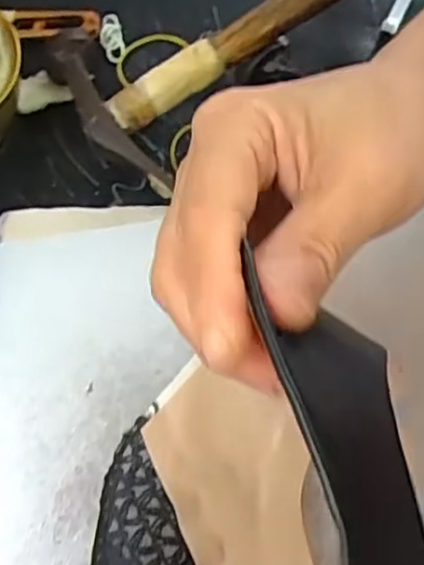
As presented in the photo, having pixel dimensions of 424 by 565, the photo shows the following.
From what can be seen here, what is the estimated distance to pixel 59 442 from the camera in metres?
0.29

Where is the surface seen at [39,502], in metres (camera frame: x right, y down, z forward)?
(-0.076, 0.098, 0.277)

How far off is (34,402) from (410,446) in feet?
0.56

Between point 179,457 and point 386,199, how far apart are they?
134 mm

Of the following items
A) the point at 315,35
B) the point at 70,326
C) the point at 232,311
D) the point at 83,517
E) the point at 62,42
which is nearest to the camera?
the point at 232,311

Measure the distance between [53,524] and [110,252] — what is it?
5.17 inches

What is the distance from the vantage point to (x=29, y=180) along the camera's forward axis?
0.40 meters

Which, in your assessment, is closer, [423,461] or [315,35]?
[423,461]

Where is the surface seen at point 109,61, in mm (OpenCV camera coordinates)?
(-67, -140, 435)

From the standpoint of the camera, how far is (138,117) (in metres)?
0.39

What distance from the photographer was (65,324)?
12.15 inches

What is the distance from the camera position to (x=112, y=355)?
305 mm

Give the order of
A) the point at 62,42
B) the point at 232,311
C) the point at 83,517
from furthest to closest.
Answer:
the point at 62,42 > the point at 83,517 > the point at 232,311

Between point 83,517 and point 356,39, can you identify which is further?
point 356,39

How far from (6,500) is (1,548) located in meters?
0.02

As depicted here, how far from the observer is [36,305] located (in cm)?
31.1

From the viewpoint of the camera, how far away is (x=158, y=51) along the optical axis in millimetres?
444

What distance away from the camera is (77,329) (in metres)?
0.31

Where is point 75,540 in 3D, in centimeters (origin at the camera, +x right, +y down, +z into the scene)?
(-5.9, 11.2, 27.1)

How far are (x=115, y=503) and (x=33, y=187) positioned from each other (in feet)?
0.70

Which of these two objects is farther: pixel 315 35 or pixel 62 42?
pixel 315 35

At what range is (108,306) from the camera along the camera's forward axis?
31.2cm

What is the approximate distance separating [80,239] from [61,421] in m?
0.09
